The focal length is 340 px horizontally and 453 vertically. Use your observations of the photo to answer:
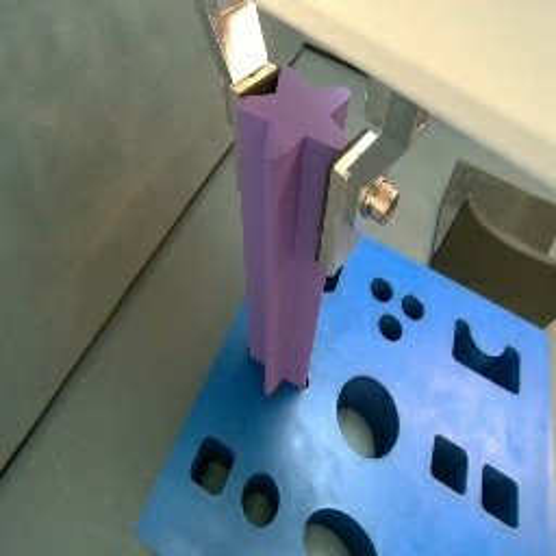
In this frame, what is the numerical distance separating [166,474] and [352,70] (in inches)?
19.22

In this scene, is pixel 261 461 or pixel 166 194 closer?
pixel 261 461

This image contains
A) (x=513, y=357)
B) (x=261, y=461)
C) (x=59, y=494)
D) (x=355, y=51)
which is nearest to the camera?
(x=355, y=51)

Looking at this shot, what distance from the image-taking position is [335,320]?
262 millimetres

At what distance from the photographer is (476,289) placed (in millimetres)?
347

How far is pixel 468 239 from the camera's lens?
32.1 cm

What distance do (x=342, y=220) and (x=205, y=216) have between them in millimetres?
260

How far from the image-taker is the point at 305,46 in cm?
53.5

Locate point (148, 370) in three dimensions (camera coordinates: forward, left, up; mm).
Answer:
(284, 103, -57)

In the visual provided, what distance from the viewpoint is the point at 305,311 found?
0.18 metres

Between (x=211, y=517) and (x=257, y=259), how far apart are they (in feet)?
0.39

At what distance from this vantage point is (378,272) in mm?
286

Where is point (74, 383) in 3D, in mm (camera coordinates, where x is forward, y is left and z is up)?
(274, 160, -63)

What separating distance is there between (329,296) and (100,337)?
197 millimetres

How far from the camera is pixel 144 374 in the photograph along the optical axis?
28.2 centimetres

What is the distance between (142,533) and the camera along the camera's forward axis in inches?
7.50

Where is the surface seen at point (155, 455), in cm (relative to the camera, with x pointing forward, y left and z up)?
(25.6, 8.8, -9.9)

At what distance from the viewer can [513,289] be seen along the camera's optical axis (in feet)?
1.07

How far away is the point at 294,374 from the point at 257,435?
0.04m

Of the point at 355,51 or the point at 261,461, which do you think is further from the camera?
the point at 261,461

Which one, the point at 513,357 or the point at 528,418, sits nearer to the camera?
the point at 528,418

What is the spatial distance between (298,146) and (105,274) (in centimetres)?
22.9

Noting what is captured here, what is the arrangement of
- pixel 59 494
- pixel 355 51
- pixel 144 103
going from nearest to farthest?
pixel 355 51 < pixel 59 494 < pixel 144 103
